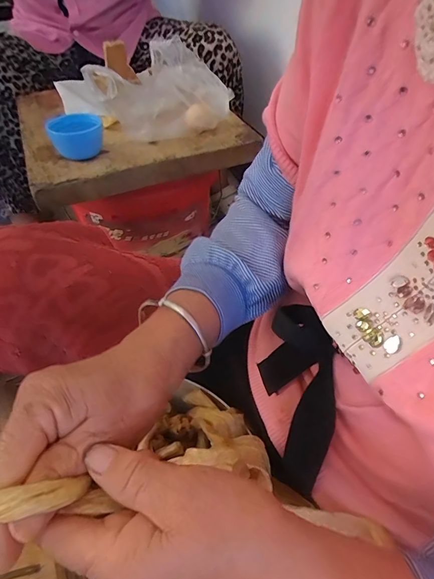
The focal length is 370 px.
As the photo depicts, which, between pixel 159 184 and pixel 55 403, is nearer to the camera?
pixel 55 403

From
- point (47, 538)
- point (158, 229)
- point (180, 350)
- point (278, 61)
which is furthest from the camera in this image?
point (278, 61)

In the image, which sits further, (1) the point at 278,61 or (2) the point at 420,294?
(1) the point at 278,61

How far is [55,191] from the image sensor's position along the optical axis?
528 millimetres

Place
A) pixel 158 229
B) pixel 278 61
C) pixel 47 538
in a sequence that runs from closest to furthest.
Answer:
pixel 47 538
pixel 158 229
pixel 278 61

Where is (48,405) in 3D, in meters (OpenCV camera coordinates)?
(-0.086, 0.059, 0.190)

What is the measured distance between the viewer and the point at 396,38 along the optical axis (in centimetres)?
16.9

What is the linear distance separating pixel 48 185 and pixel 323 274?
44.6cm

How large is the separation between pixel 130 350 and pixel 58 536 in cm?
9.9

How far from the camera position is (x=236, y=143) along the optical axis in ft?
2.045

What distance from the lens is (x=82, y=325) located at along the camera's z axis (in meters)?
0.351

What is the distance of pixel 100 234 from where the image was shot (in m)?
0.426

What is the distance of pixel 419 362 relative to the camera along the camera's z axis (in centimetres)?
19.6

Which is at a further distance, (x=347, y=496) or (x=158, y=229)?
(x=158, y=229)

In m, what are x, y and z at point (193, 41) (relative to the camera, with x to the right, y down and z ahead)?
(-0.054, -0.571, 0.863)

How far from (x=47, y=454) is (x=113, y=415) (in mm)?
36

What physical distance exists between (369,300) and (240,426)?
0.676 feet

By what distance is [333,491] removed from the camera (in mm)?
294

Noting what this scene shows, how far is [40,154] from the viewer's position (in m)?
0.599

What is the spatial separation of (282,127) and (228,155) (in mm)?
366

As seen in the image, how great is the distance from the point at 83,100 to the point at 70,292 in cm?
55.0

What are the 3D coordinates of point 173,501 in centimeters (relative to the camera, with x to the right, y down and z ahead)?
(-1.9, 9.3, 16.4)

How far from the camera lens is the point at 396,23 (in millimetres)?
167
